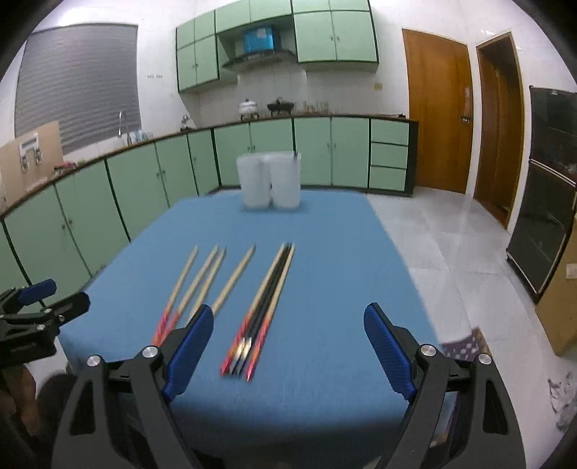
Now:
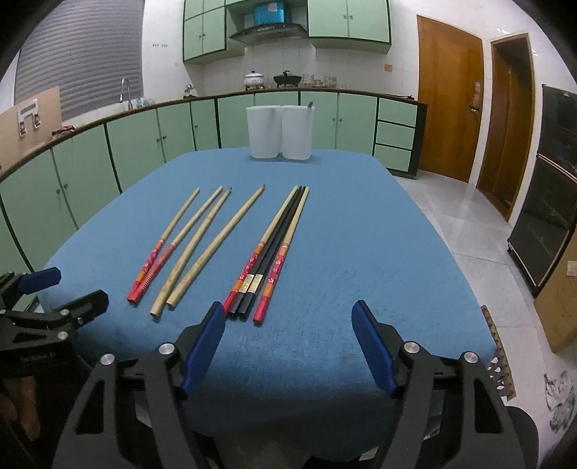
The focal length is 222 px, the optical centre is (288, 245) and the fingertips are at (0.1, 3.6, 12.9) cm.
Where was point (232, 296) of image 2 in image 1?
[229, 357]
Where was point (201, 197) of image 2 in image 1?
[200, 258]
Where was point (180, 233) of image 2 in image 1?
[184, 297]
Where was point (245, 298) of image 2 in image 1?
[239, 359]
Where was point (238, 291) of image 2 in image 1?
[233, 353]
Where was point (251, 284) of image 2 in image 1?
[244, 346]
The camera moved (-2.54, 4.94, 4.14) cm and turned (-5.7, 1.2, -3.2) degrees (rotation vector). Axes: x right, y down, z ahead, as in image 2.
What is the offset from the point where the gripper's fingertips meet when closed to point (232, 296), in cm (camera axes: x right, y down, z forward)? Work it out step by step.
In image 1: (229, 357)
Lens distortion: too large to triangulate
Estimated depth ≈ 16.0 cm
Right of the camera ≈ -4.2 cm
Down from the camera ≈ 3.8 cm
Offset = (right, down, depth) - fingertips = (-4.2, 3.8, 16.0) - (0.1, 3.6, 12.9) = (-4.3, 0.2, 3.1) cm
Between the fingers? no
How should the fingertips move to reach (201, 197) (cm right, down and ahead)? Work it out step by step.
In image 1: (200, 258)
Lens distortion: too large to triangulate
Estimated depth ≈ 31.5 cm
Right of the camera ≈ -13.3 cm
Down from the camera ≈ -7.3 cm
Offset = (right, down, depth) - fingertips = (-13.3, -7.3, 31.5) - (0.1, 3.6, 12.9) = (-13.4, -10.9, 18.6) cm
Between the fingers? no
